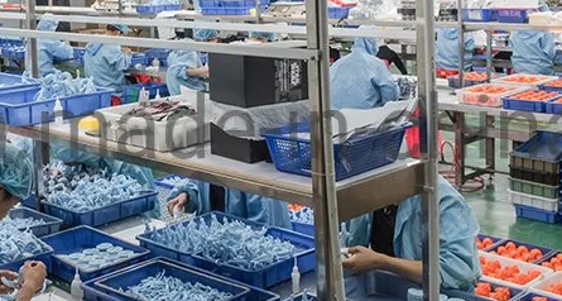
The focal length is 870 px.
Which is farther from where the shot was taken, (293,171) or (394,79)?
(394,79)

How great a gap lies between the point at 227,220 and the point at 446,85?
4999 millimetres

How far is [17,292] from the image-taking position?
327 centimetres

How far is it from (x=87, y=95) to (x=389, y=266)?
1542 millimetres

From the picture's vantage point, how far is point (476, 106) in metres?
6.93

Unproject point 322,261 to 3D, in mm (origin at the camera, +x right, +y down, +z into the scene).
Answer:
(103, 280, 2235)

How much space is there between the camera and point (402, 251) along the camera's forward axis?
118 inches

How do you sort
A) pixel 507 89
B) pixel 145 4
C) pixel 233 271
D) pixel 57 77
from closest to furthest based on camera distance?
pixel 233 271
pixel 57 77
pixel 507 89
pixel 145 4

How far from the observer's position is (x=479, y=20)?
25.1 ft

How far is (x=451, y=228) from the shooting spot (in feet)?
9.80

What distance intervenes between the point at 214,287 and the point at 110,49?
20.0 ft

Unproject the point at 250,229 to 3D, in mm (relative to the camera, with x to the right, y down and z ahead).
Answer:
(-134, 340, 3764)

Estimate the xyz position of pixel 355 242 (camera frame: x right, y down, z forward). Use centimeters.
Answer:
(26, 33, 318)

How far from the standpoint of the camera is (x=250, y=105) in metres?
2.72

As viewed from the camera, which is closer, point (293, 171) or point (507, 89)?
point (293, 171)

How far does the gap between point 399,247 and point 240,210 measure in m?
1.42

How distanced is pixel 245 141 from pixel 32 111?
1326 millimetres

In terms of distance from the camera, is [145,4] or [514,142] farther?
[145,4]

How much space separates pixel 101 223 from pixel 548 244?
3.51 metres

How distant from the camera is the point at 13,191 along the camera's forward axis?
8.16ft

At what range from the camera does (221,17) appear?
8.66m

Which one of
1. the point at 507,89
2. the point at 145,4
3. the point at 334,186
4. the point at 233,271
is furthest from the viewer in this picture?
the point at 145,4

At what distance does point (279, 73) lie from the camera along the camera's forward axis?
2712 millimetres
